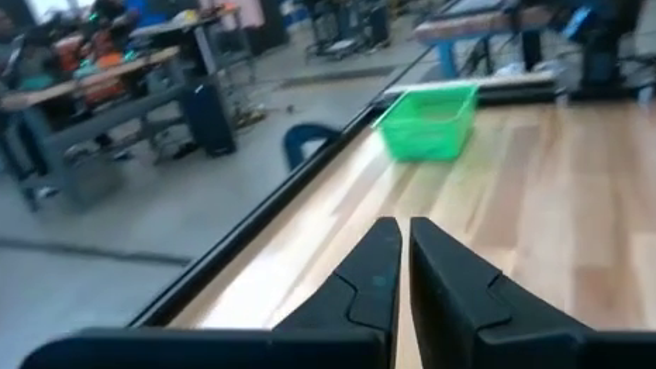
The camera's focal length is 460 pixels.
In terms of distance to the camera, between the surface at 641,304 and the surface at 232,162 the larger belongs to the surface at 232,162.
The range from the camera to the surface at 359,58 is 5.35 m.
The distance between the camera and the surface at 265,109 comes out to 4.69 m.
Going straight from the surface at 265,109 to the surface at 169,196 covers 1.73 m.
In this image, the depth of the surface at 166,155 is roughly 4.14 m.
